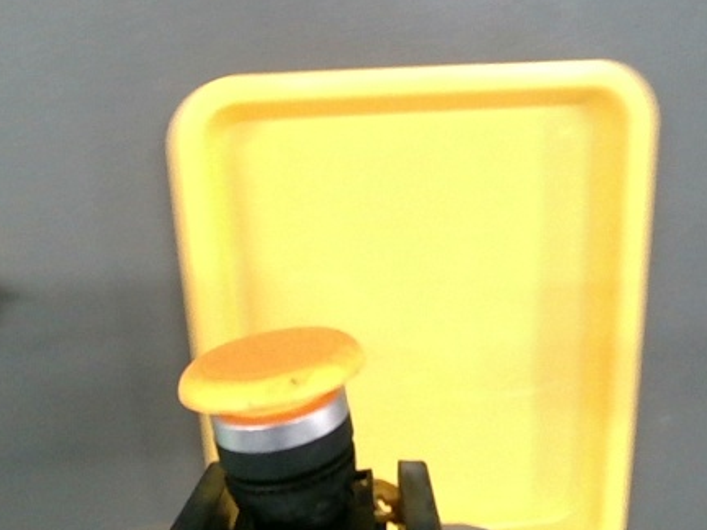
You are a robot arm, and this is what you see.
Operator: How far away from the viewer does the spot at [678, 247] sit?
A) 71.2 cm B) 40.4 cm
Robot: B
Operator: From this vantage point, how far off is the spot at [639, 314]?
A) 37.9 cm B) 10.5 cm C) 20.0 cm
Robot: A
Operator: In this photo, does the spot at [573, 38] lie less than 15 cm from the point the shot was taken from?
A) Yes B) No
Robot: B
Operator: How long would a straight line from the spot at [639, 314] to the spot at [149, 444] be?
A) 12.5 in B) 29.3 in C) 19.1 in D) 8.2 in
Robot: A
